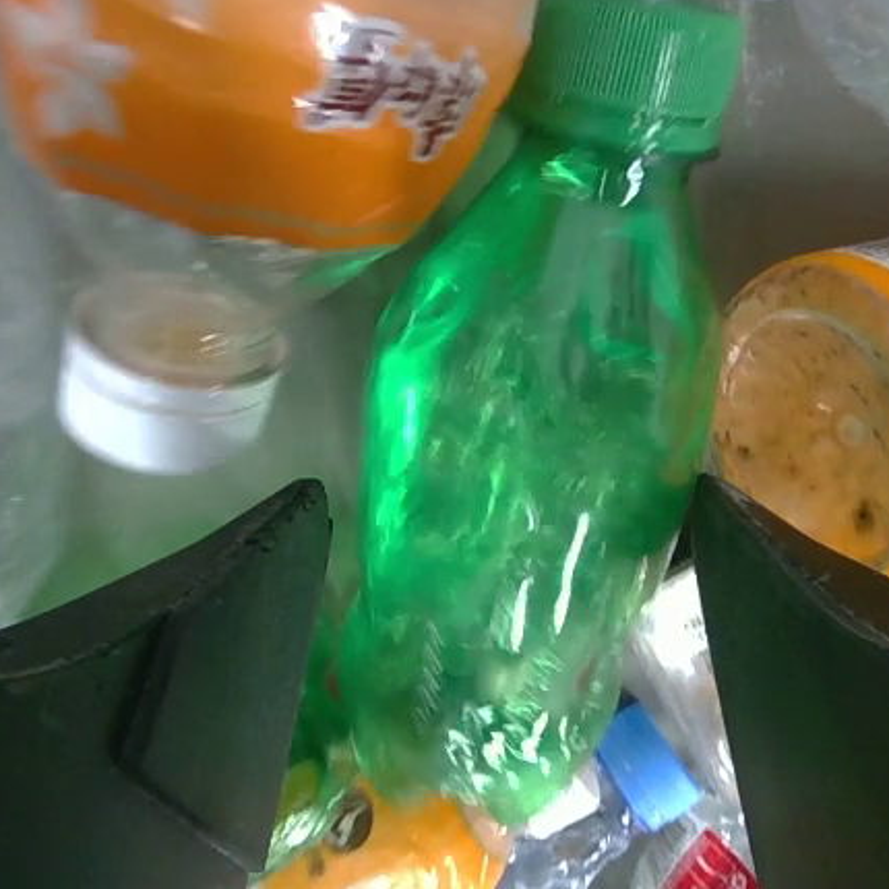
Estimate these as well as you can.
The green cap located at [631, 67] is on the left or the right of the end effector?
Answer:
right
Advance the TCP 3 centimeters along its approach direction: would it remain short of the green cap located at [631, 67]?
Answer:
no
